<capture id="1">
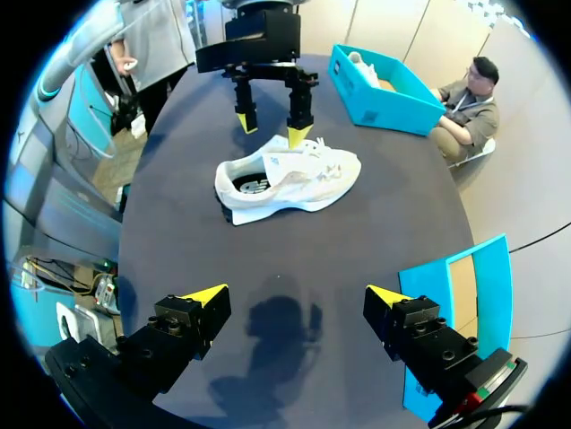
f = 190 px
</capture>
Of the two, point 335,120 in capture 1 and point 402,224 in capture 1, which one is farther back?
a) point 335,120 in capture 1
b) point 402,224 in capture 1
a)
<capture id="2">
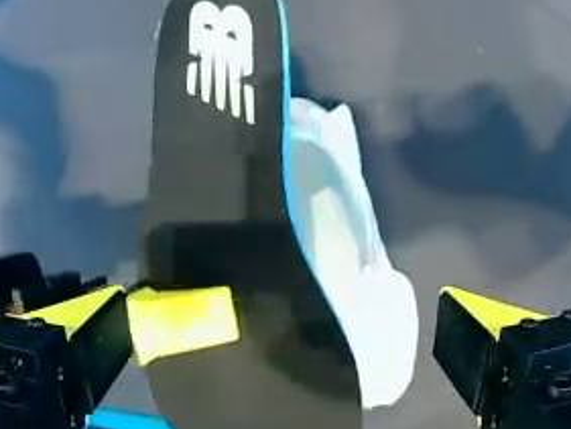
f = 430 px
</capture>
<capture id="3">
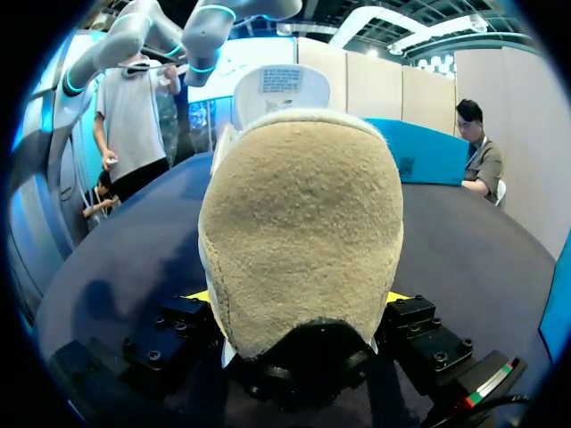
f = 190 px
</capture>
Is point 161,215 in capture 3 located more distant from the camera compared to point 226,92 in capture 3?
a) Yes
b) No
b)
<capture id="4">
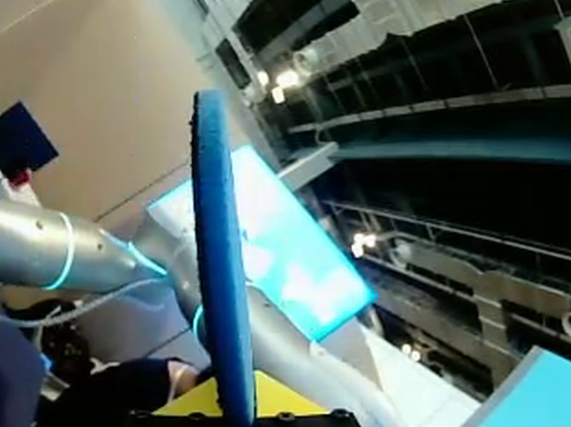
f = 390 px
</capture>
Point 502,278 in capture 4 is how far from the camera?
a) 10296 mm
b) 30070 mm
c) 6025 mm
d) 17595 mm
c)
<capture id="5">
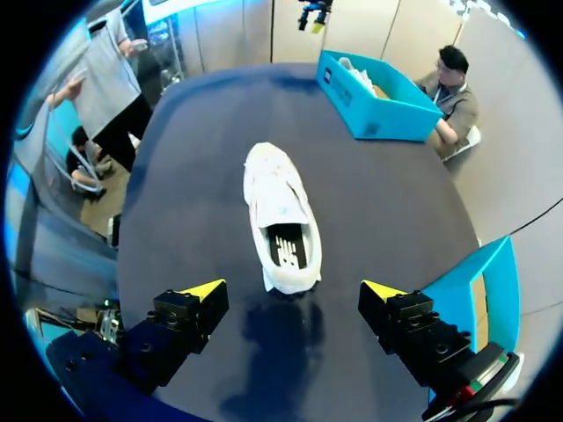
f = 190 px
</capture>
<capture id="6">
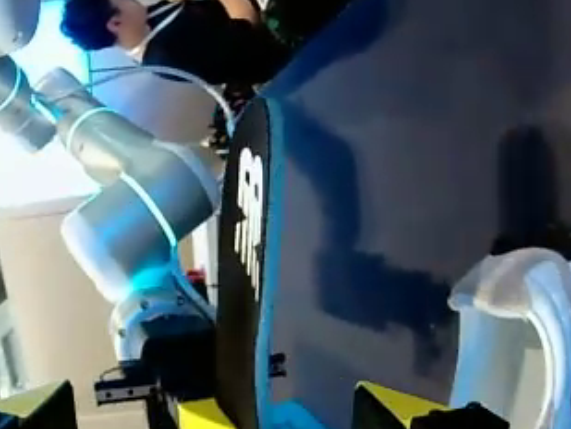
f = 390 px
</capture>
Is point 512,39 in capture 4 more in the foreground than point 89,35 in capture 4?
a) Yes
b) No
b)
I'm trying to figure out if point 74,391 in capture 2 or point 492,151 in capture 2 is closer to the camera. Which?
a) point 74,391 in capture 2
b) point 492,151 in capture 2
a)
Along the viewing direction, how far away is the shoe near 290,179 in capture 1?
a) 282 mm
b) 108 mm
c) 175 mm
a)
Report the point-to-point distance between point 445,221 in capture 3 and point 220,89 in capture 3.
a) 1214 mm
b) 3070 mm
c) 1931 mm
c)
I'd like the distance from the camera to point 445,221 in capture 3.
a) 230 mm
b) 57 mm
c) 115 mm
a)
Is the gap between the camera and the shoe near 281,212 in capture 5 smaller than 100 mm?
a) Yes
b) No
b)
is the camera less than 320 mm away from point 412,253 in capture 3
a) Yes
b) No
a)
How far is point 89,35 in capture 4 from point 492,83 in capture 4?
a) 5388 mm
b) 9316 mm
a)
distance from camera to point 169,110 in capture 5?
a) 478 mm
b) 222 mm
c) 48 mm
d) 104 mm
a)
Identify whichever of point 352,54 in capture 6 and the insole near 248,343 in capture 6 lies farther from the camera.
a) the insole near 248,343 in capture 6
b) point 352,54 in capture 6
b)
